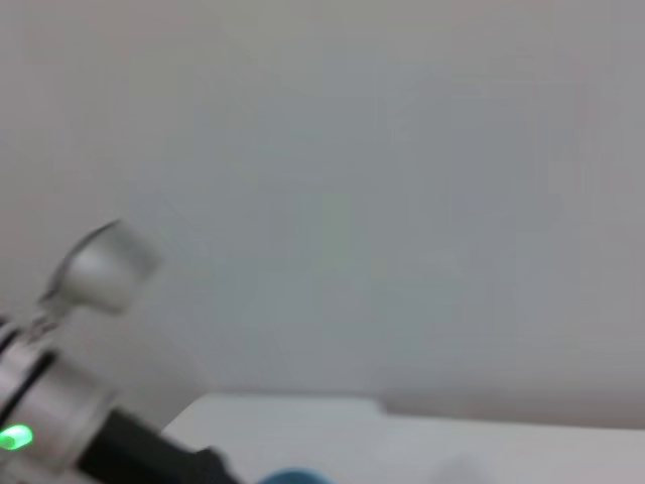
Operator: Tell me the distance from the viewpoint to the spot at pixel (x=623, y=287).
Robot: 0.444m
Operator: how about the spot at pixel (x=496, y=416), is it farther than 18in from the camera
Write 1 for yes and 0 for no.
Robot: 1
